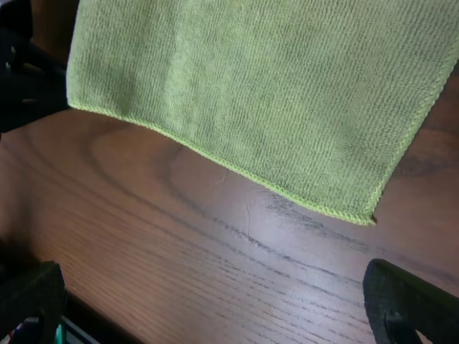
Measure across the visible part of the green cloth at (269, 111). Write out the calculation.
Physical size ≈ 19.2 cm
Opposite edges: (93, 111), (427, 111)
Size in pixels = 427 - 93 = 334 px
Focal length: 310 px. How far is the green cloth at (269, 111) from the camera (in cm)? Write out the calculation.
Distance from the camera = focal length · physical size / size in pixels = 310 · 19.2 / 334 = 17.8 cm
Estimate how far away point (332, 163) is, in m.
0.16
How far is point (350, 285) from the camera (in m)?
0.16
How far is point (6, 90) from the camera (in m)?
0.21
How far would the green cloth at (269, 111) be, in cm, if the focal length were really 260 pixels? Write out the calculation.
Distance from the camera = focal length · physical size / size in pixels = 260 · 19.2 / 334 = 14.9 cm
